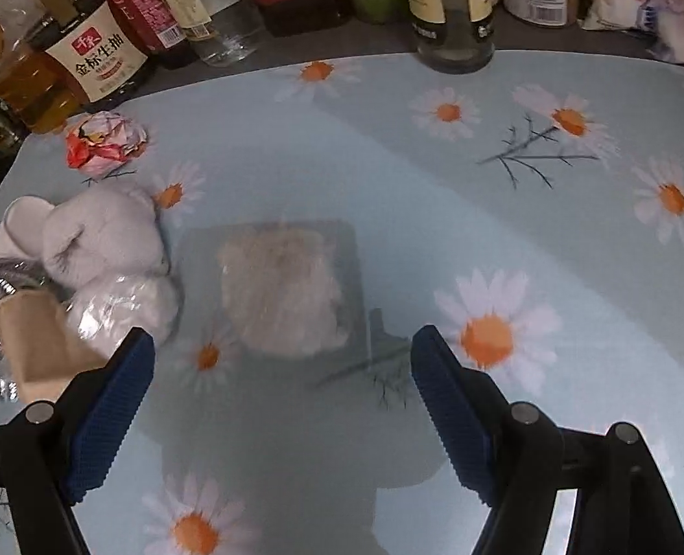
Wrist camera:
**How far does the camera sit from the spot at pixel (308, 211)?
1: 208 mm 2: 138 mm**
1

**Estimate depth: the spot at pixel (76, 247).
1: 369 mm 2: 201 mm**
2

**Between the spot at pixel (329, 490) and the spot at pixel (605, 115), which is further from where the shot was taken?
1: the spot at pixel (605, 115) 2: the spot at pixel (329, 490)**
1

**Guess how far the spot at pixel (526, 143) is from the lens.
1: 191 mm 2: 136 mm 3: 269 mm**
1

**Say the depth of the spot at pixel (290, 484).
1: 154 mm 2: 282 mm**
1

**Need depth of the spot at pixel (299, 127) from the camera.
1: 236 mm 2: 588 mm 3: 372 mm**
1

**How far apart are the spot at pixel (290, 484) and the spot at pixel (329, 490) in real space, point to point? Measure in millimetres. A rough figure will do.**
17 mm

